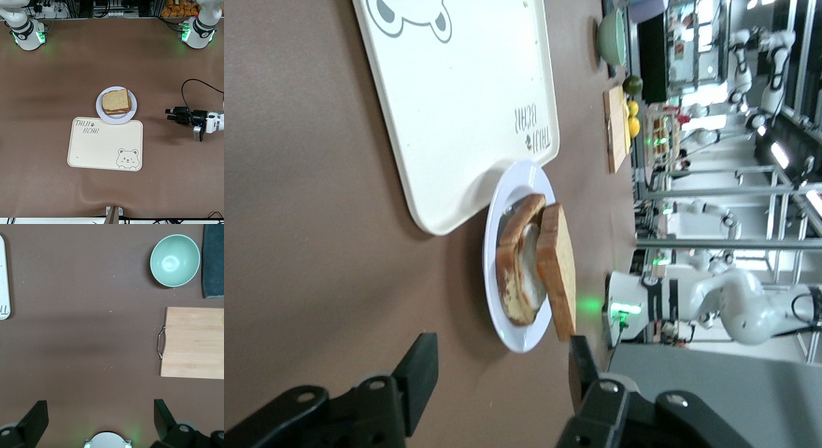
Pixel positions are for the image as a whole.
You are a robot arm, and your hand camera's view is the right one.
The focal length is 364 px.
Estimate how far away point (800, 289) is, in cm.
86.9
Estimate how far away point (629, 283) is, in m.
1.011
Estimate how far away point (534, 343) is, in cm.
42.9
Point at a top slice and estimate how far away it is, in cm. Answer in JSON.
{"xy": [558, 270], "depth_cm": 35.8}
